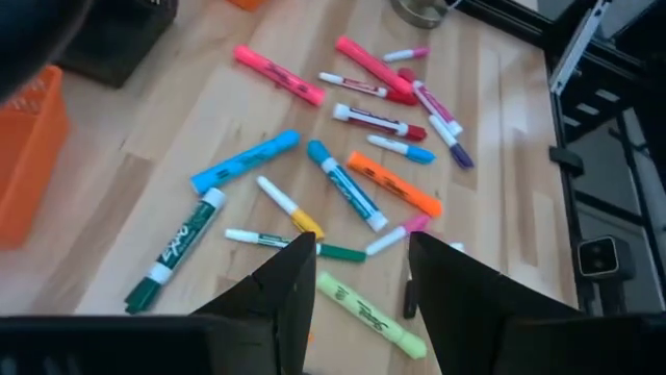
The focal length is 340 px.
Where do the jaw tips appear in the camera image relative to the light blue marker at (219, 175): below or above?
below
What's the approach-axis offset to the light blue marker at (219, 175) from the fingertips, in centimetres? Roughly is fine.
21 centimetres
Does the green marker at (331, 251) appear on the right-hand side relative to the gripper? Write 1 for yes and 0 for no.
0
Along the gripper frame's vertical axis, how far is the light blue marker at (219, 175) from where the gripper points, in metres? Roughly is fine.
down 0.04 metres
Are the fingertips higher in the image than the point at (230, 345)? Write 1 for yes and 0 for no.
1
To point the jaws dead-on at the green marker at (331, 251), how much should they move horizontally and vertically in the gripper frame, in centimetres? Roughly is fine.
left 1 centimetre, down 11 centimetres
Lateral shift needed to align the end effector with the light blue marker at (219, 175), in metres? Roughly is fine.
left 0.12 metres
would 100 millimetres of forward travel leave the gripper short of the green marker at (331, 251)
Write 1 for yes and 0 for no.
1
